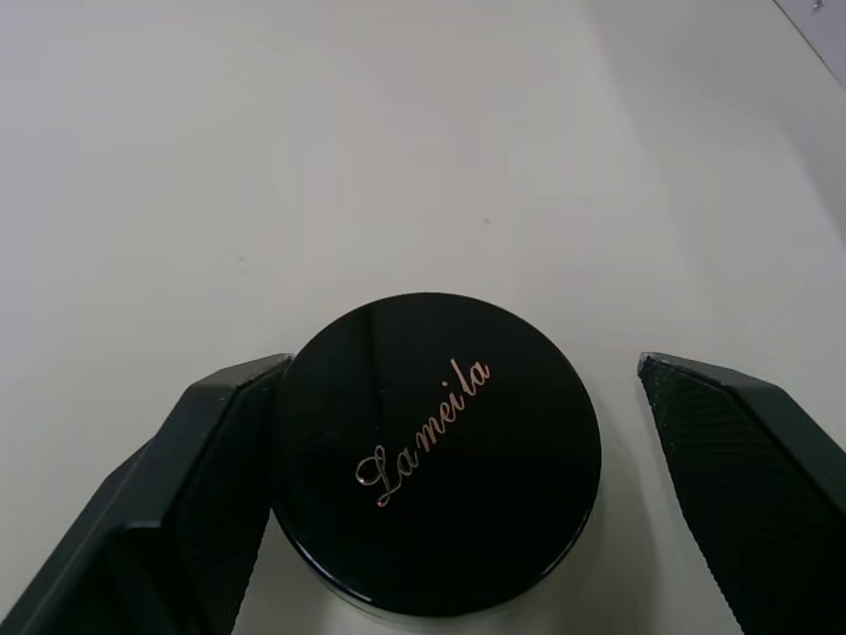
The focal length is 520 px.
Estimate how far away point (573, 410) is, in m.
0.078
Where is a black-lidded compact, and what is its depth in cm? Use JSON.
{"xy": [436, 450], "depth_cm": 7.4}
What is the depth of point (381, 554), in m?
0.068
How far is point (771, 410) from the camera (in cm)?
6.7
